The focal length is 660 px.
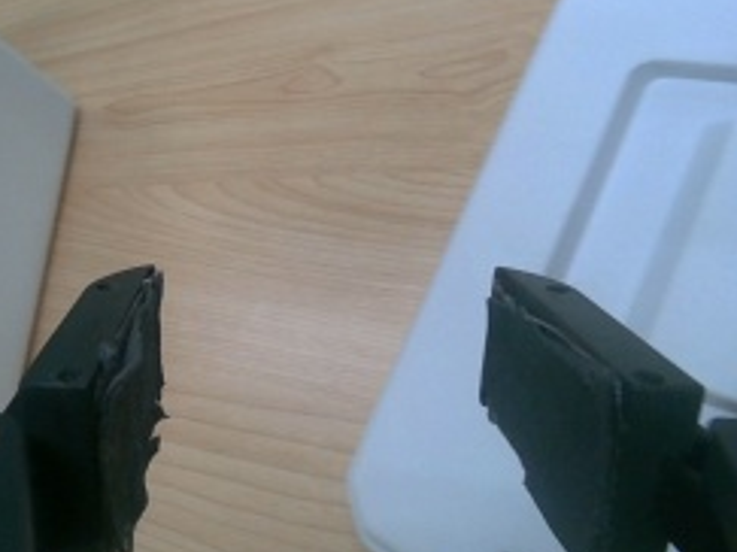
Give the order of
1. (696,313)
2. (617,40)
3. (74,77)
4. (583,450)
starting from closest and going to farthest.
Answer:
(583,450), (696,313), (617,40), (74,77)

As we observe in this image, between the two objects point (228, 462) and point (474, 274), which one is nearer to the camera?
point (474, 274)

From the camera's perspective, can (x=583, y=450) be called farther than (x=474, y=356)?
No

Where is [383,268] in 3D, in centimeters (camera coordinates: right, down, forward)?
(0.5, -0.3, 26.6)

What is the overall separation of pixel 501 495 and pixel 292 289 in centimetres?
12.4

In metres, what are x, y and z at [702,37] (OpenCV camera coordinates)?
(0.101, -0.073, 0.220)

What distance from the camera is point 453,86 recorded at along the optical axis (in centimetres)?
28.4

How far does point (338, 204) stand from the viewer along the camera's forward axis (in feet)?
0.93

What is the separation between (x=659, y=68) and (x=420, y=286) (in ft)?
0.34

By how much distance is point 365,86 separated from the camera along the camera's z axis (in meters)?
0.30

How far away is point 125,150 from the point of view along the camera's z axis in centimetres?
35.1

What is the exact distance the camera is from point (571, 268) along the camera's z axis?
0.21 meters

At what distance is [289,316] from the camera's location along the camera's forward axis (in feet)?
0.90

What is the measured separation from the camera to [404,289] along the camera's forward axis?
0.851ft

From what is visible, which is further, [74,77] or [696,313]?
[74,77]

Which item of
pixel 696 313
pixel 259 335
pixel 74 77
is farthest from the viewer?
pixel 74 77

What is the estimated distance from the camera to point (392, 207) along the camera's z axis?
27.4 centimetres

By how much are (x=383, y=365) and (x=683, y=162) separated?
11.7 centimetres

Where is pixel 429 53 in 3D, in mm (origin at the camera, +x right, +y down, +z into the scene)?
(25, -97, 294)

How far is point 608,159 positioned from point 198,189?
0.613 feet

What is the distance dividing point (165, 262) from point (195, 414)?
0.08m

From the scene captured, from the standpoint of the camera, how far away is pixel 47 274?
341mm

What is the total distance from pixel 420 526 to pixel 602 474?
0.418ft
